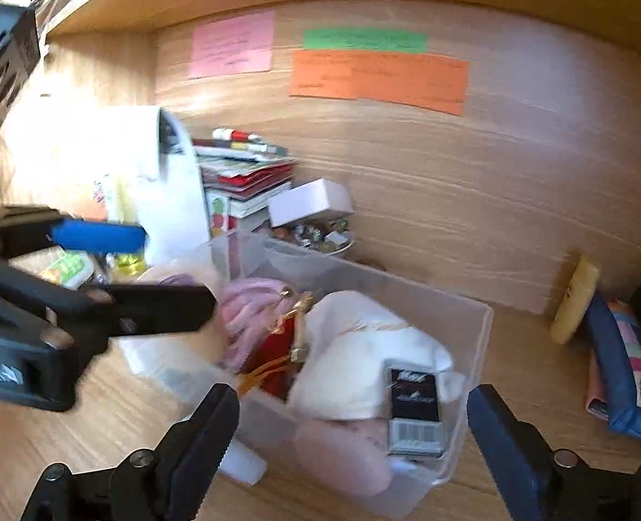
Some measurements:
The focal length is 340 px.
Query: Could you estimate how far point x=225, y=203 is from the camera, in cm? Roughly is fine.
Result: 35 cm
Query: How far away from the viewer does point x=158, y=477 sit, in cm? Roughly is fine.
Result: 6 cm
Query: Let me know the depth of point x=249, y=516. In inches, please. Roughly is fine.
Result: 6 in
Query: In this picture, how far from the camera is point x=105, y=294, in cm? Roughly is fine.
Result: 9 cm
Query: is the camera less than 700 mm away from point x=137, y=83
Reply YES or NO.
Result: YES
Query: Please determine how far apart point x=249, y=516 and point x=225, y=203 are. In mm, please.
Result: 293 mm
